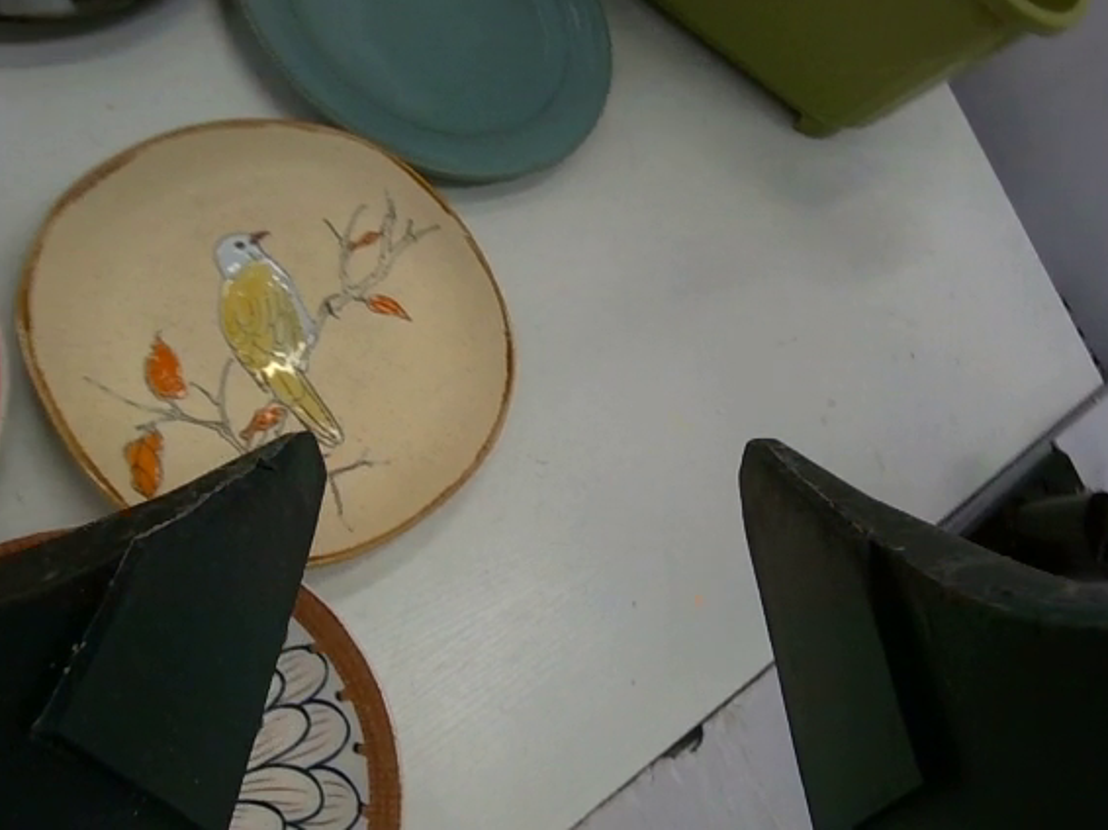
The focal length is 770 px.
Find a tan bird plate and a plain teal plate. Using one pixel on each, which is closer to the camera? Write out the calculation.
Tan bird plate: pixel (241, 282), depth ~ 33.7 cm
Plain teal plate: pixel (433, 16), depth ~ 42.7 cm
Depths: 33.7 < 42.7
Closer: tan bird plate
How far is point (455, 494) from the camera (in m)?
0.340
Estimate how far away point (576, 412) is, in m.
0.408
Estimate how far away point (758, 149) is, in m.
0.535
